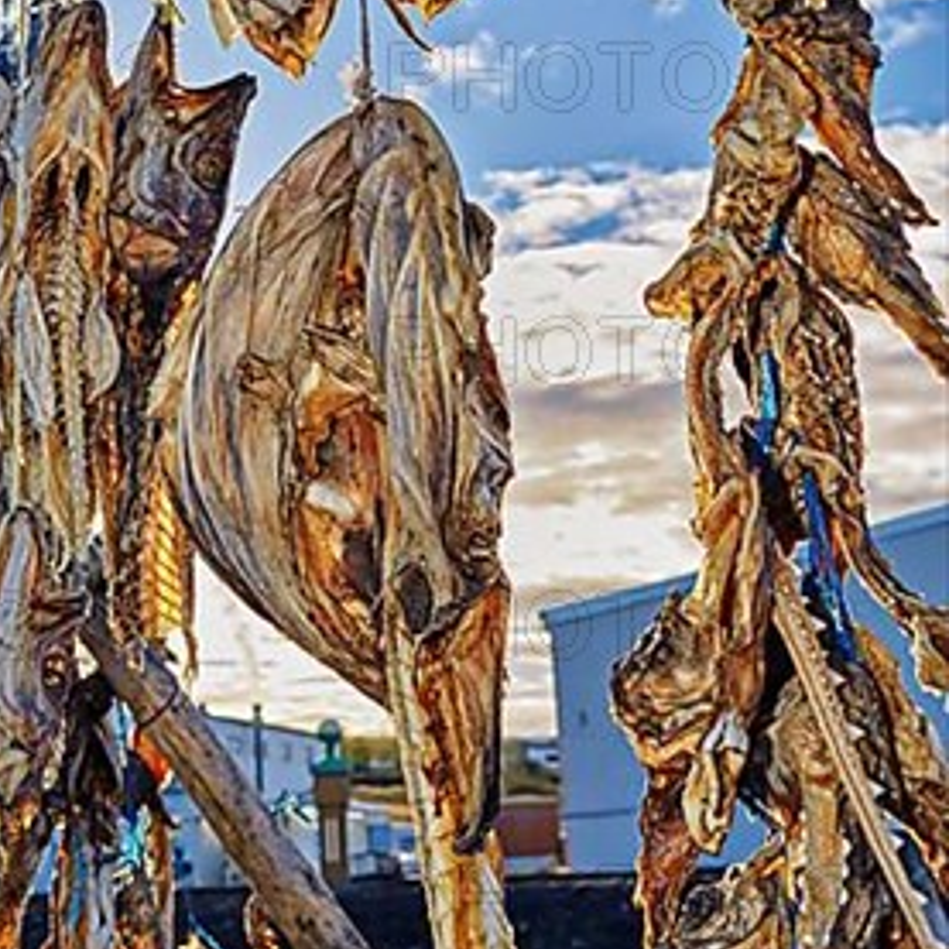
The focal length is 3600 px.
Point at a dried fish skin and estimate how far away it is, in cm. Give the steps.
Location: (358, 423)
Edge pixels: (323, 135), (467, 841)
Span in the image = sqrt((467 - 323)**2 + (841 - 135)**2) = 721 px
True span ~ 51.4 cm
Distance = focal length * true span / span in the image = 3600 * 51.4 / 721 = 256.6 cm
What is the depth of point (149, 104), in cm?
355.9
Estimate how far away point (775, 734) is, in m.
2.17
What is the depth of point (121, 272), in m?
3.59
